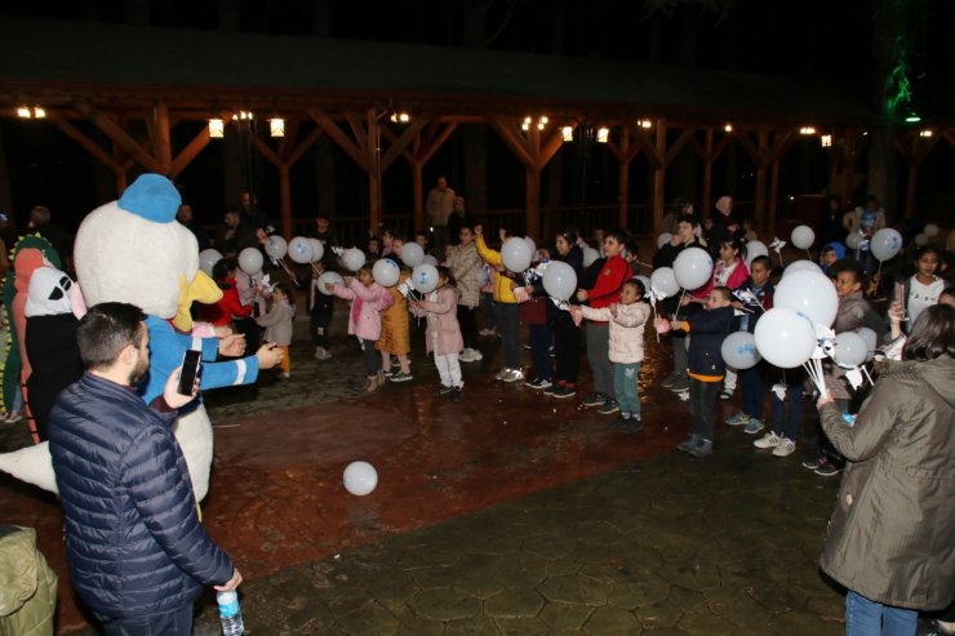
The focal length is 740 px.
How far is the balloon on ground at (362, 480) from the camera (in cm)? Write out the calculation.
Endpoints: (342, 478), (378, 478)
Physical size ≈ 28.8 cm
Apparent size = 378 − 342 = 36 px
Distance from the camera = focal length × physical size / apparent size = 740 × 28.8 / 36 = 592.0 cm
